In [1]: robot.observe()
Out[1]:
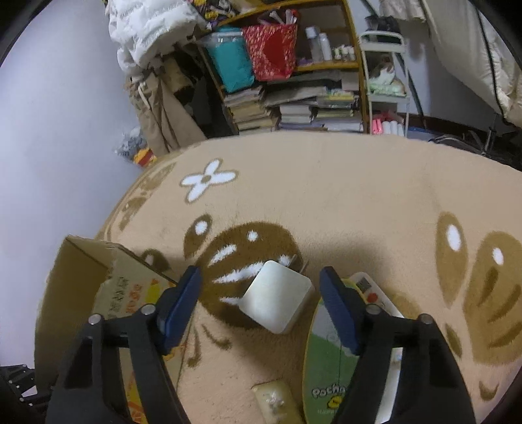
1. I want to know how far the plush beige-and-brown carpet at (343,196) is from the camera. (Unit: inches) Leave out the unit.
8.3
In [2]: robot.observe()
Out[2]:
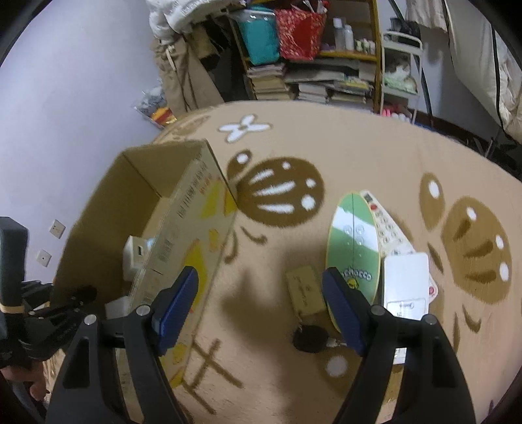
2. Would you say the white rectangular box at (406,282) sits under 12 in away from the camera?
Yes.
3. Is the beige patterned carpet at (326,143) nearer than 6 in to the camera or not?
No.
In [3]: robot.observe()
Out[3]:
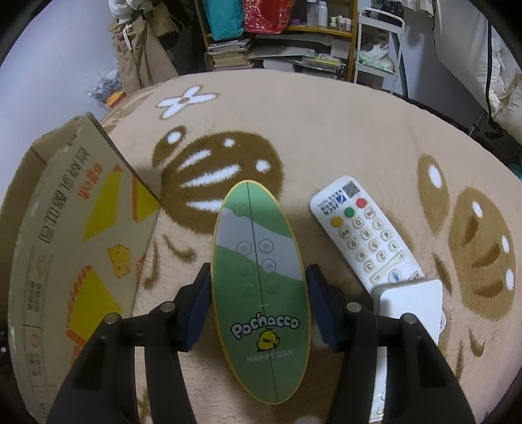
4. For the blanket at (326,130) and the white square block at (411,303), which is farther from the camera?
blanket
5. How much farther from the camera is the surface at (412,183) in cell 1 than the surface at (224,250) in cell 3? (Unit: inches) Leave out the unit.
3.0
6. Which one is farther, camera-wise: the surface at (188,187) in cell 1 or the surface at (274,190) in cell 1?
surface at (188,187) in cell 1
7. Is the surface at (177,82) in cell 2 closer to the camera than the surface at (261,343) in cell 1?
No.
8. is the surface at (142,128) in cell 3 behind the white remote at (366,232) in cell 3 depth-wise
Yes.
